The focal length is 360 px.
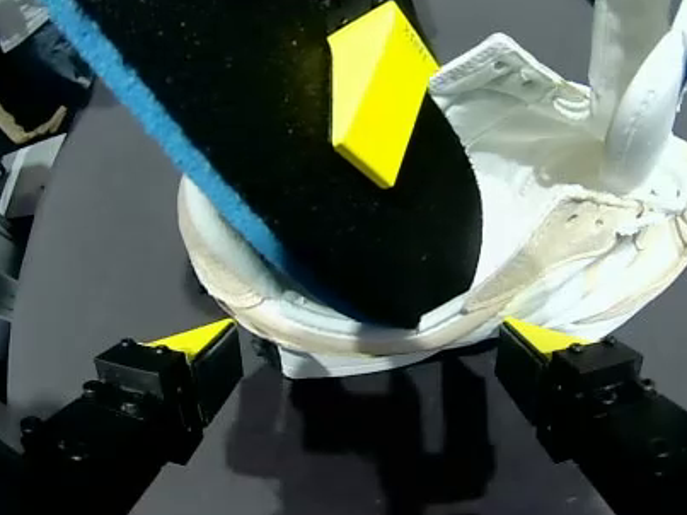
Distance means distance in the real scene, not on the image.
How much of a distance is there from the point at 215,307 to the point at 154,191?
10.8 centimetres

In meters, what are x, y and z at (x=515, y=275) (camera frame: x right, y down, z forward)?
(0.048, 0.006, 0.093)

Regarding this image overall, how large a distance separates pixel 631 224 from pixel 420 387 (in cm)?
12.6

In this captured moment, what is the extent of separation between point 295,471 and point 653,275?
0.205 m

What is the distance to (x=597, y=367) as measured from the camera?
6.3 cm

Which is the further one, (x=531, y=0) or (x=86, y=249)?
(x=531, y=0)

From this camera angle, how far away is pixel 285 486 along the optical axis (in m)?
0.165

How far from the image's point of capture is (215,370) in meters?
0.101

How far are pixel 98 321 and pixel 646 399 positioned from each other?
285 millimetres

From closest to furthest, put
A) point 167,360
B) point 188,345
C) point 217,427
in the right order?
point 167,360, point 188,345, point 217,427

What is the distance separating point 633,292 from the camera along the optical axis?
0.130 metres

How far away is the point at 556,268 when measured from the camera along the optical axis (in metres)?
0.097

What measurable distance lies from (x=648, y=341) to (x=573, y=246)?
144mm

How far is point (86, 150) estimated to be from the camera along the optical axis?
0.274m

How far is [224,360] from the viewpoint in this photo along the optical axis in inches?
4.27

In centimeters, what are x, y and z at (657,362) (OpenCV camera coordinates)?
(18.5, 7.5, 15.1)

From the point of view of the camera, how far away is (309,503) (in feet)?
0.525

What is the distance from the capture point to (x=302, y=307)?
4.17 inches

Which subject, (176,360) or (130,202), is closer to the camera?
(176,360)

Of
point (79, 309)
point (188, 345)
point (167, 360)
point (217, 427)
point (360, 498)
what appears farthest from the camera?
point (79, 309)

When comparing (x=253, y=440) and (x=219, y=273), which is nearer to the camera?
(x=219, y=273)

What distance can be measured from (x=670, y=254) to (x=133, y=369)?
8.59 inches

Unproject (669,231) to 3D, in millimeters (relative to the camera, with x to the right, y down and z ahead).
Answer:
(157, -4, 123)
